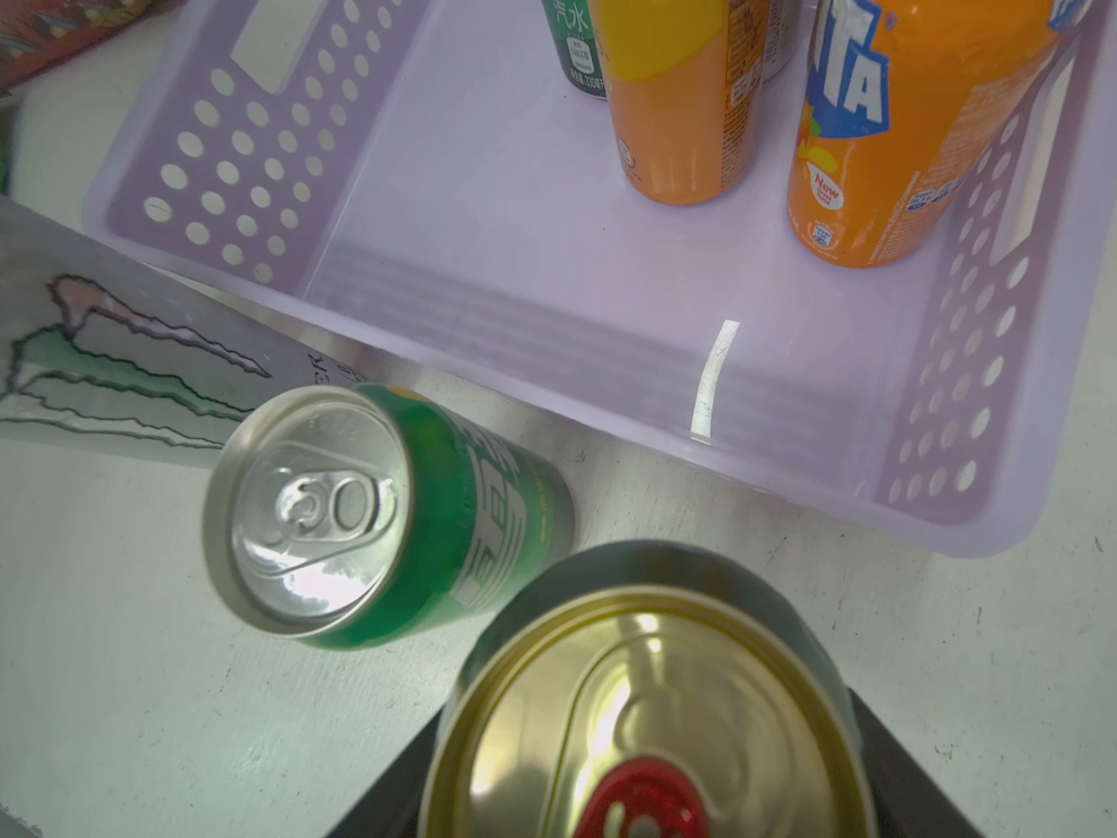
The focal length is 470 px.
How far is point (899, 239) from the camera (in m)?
0.188
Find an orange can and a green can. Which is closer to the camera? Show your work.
Orange can: pixel (681, 50), depth ≈ 15.3 cm
Green can: pixel (383, 519), depth ≈ 10.4 cm
Compare the depths: 10.4 < 15.3
Closer: green can
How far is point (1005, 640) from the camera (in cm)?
17.9
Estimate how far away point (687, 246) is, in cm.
22.7
